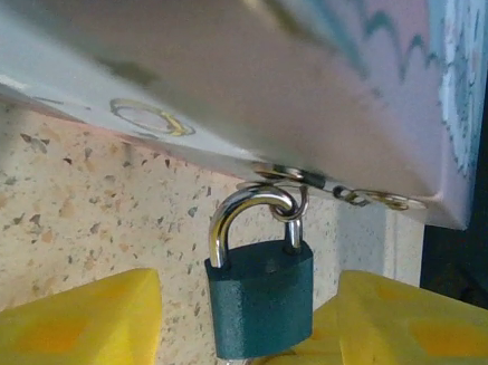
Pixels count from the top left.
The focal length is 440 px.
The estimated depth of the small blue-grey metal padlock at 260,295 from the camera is 9.5 cm.
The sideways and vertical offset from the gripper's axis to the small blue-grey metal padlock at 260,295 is 0.3 cm to the right and 0.2 cm down.
